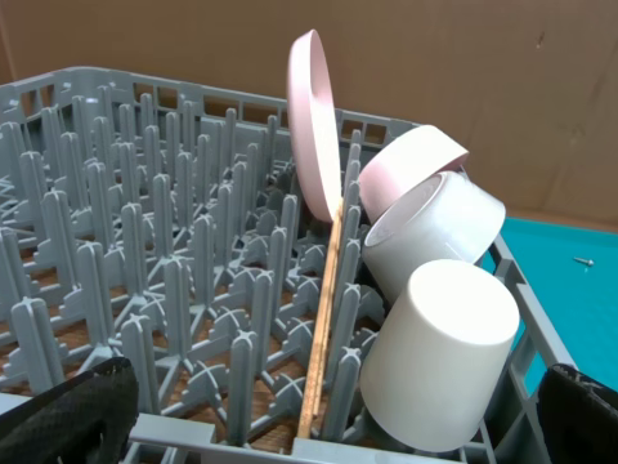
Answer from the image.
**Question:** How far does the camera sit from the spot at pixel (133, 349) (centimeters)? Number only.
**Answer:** 21.9

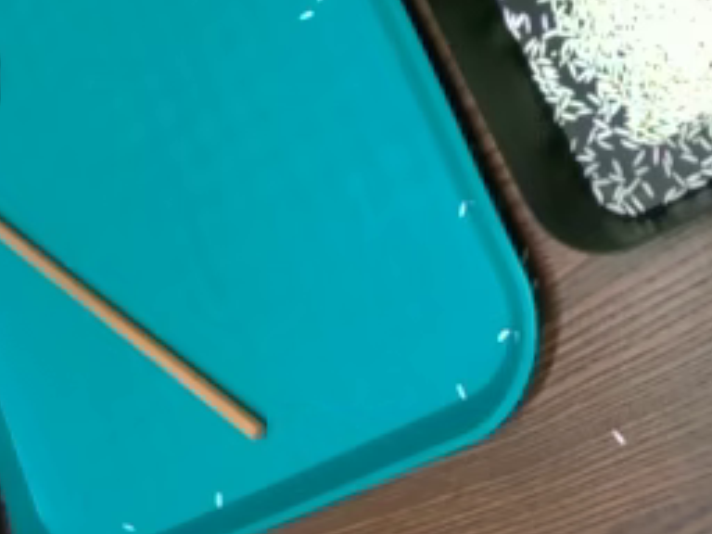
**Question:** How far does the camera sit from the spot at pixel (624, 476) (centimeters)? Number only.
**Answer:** 31.6

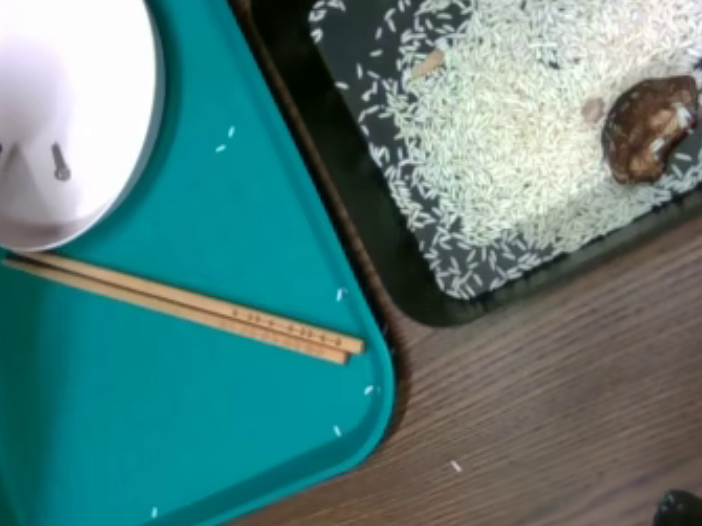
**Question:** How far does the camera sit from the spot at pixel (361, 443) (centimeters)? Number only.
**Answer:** 32.1

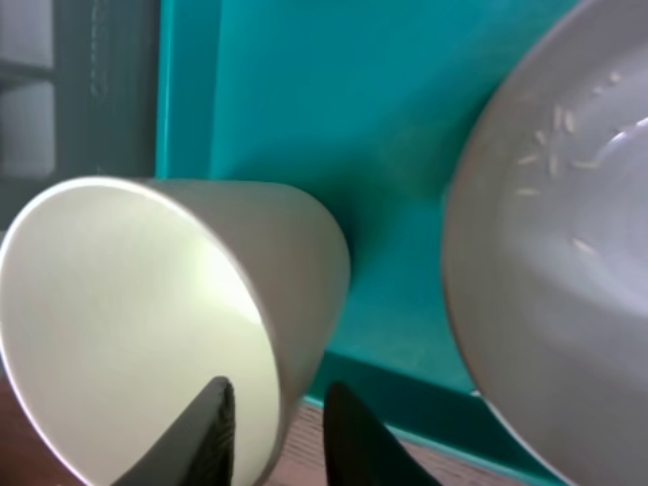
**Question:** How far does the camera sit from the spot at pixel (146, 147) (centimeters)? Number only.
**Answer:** 16.0

